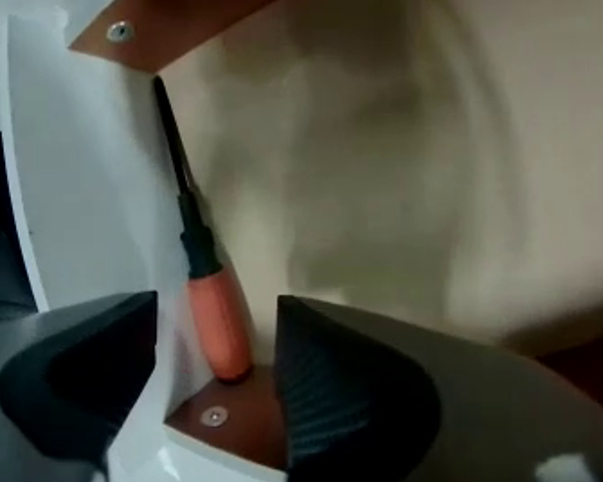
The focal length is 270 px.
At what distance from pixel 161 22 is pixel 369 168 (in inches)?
3.89

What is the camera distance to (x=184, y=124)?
116 mm

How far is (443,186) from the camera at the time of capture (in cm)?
10.0

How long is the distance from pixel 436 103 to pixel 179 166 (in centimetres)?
11.7

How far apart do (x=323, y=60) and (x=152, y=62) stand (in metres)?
0.080

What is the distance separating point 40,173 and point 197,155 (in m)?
0.072

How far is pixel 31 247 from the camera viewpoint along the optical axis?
2.41 inches

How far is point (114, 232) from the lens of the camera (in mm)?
91

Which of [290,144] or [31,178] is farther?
[290,144]

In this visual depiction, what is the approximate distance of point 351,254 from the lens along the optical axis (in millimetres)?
116

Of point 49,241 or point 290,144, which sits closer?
point 49,241

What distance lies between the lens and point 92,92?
7.7 centimetres

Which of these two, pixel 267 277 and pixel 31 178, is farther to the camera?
pixel 267 277

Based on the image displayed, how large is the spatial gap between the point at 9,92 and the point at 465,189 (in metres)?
0.165

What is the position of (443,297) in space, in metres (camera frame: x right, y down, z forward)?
(0.057, 0.024, 0.113)

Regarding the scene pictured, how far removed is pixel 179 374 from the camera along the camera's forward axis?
12.3 centimetres

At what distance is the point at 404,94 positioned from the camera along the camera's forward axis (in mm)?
89

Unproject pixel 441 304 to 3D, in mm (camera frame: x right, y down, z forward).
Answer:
(57, 27, 114)

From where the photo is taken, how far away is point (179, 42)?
0.088 meters

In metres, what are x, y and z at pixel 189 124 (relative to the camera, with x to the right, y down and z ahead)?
(-0.052, -0.055, 0.115)

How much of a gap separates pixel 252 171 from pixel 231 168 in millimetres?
11
